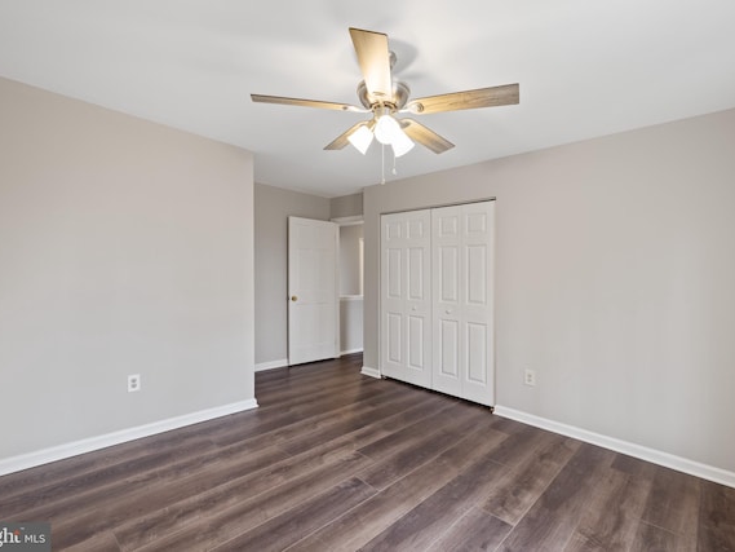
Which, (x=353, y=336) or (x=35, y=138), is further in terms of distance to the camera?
(x=353, y=336)

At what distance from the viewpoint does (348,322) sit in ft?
18.5

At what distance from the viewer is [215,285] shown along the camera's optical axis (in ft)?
10.0

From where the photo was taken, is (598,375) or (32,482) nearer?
(32,482)

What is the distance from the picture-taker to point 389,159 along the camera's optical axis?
11.1ft

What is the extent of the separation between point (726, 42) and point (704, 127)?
0.86 metres

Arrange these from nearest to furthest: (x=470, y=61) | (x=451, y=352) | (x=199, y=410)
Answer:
(x=470, y=61)
(x=199, y=410)
(x=451, y=352)

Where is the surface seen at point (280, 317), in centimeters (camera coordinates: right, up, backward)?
(-115, -55, -472)

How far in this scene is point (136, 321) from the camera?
2642 millimetres

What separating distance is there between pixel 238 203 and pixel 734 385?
384 cm

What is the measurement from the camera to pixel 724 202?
2.18 meters

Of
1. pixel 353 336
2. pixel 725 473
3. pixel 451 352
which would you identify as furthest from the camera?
pixel 353 336

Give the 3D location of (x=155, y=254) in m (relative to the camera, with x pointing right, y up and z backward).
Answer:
(-1.62, 0.17, -2.73)

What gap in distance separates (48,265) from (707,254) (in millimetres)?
4237

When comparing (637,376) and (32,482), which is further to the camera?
(637,376)

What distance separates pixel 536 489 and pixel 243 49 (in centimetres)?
289

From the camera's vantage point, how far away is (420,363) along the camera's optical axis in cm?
388

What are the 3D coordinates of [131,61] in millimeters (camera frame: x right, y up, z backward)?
(-1254, 1138, -1899)

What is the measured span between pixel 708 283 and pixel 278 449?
309cm

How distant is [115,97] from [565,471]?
3784mm

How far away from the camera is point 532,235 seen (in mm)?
3009

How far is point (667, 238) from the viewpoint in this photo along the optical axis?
2371mm

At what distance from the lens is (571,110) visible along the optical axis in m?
2.28
